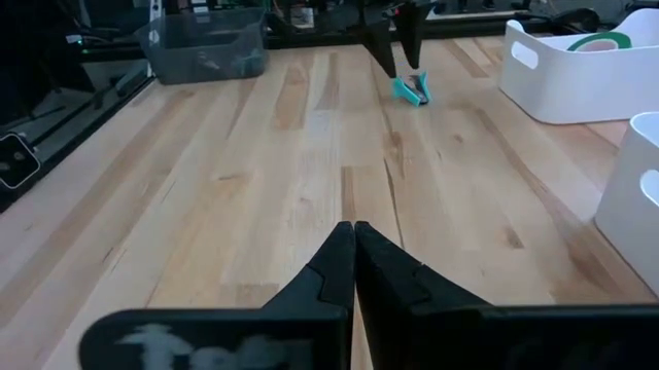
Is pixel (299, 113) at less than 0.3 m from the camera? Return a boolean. false
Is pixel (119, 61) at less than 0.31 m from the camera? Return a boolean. false
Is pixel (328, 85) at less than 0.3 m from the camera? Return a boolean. false
